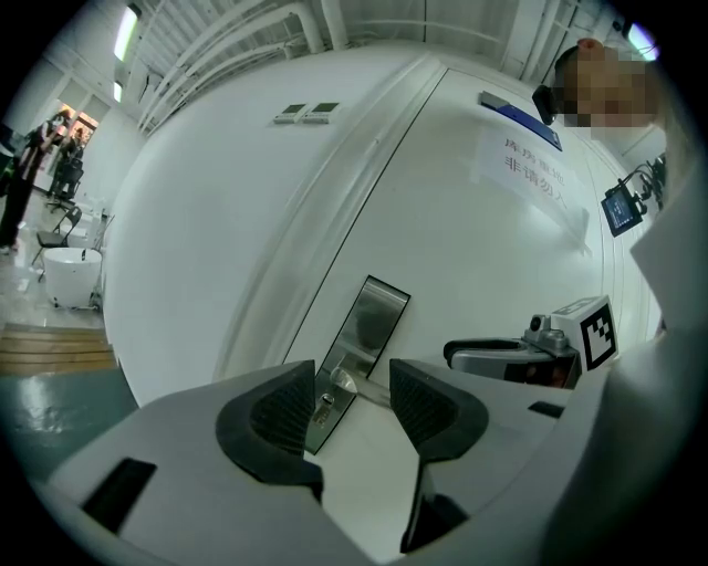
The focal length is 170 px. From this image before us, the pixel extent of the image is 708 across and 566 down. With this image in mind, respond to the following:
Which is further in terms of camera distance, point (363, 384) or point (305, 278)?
point (305, 278)

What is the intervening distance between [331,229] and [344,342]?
0.174 m

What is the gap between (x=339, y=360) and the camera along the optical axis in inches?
9.09

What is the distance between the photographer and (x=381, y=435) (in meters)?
0.209

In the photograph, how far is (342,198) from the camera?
25.9 cm

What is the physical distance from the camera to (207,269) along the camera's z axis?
1.004 feet

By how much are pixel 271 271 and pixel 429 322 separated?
251 mm

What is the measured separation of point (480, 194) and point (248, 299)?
1.423 ft

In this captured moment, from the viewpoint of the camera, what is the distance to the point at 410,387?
2.68 inches

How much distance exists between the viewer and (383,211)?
256mm

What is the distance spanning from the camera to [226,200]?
1.074 ft

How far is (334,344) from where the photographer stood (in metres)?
0.236

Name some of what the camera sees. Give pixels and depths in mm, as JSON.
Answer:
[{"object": "lock plate", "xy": [371, 322], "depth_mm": 233}, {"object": "keyhole", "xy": [322, 408], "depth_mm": 224}]

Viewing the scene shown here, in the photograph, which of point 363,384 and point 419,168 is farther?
point 419,168

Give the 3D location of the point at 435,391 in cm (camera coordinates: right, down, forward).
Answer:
(3.0, 4.1, 5.2)

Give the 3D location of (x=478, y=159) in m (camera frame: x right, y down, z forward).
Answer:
(0.244, -0.239, 0.239)

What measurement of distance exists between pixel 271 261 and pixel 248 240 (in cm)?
9.8
